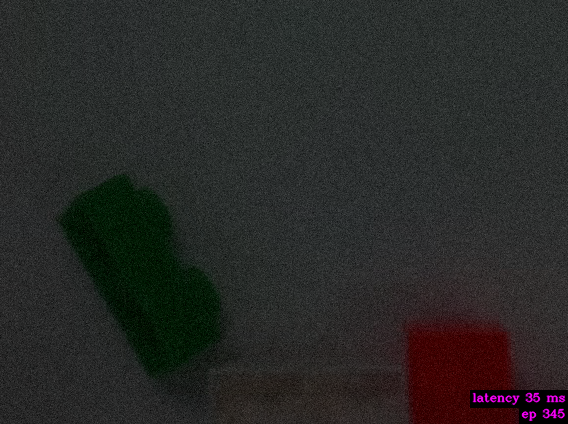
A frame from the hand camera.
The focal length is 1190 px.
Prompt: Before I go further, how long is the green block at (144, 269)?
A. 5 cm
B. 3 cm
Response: B.

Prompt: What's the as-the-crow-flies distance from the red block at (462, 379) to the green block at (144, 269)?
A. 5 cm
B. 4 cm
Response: A.

